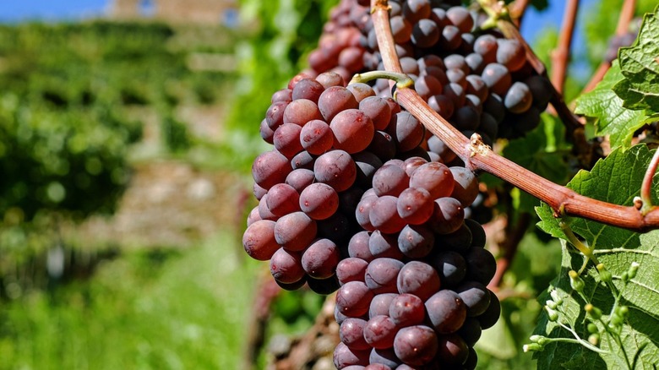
Measured from the camera, the closer of the grape stem at pixel (649, 184) and the grape leaf at pixel (611, 110) is the grape stem.
The green leaf at pixel (617, 260) sits 35 cm from the camera.
